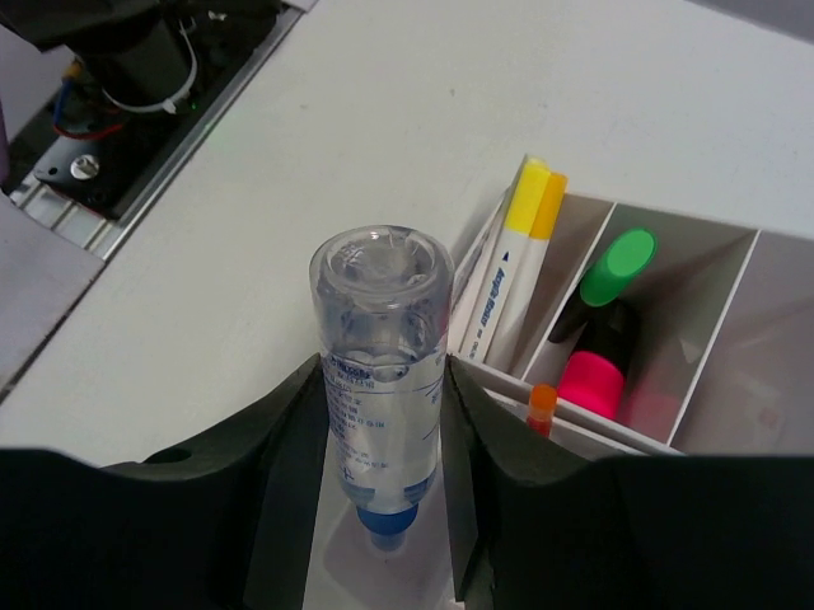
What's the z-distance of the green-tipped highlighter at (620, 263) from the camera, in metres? Approx. 0.192 metres.
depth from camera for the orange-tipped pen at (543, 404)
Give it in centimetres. Approx. 18.1 centimetres.
